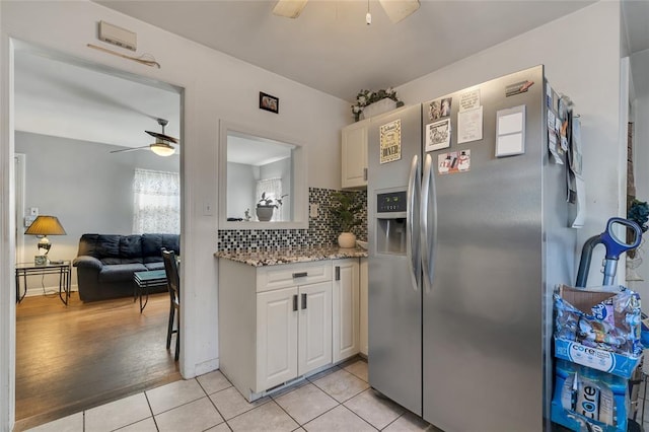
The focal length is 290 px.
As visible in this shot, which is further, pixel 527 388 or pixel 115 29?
pixel 115 29

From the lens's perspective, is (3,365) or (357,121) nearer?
(3,365)

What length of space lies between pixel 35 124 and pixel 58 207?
131 centimetres

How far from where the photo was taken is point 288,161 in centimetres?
620

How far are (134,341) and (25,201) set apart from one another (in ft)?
11.8

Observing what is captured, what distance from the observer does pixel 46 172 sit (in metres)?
4.58

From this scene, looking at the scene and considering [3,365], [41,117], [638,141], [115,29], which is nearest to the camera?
[3,365]

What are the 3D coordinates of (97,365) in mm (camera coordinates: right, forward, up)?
(-1774, 2240, -1171)

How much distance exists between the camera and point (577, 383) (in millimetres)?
1218

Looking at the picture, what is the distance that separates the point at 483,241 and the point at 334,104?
2.20m

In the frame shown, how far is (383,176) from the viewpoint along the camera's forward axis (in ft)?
5.87

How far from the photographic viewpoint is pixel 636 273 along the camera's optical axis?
217 cm

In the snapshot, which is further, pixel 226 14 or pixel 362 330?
pixel 362 330

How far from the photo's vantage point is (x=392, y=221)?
6.37ft

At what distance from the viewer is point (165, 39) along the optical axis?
1.99 metres

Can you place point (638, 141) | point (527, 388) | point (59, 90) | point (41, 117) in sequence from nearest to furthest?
1. point (527, 388)
2. point (638, 141)
3. point (59, 90)
4. point (41, 117)

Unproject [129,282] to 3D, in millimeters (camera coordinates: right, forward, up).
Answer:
(-2925, 4289, -995)

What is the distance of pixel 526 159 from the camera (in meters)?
1.22

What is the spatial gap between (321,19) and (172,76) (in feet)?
3.62

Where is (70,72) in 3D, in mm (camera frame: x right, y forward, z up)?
(-2349, 2646, 1327)

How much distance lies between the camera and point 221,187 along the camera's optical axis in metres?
2.24

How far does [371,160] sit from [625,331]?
1426 mm

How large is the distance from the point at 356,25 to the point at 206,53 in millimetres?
1139
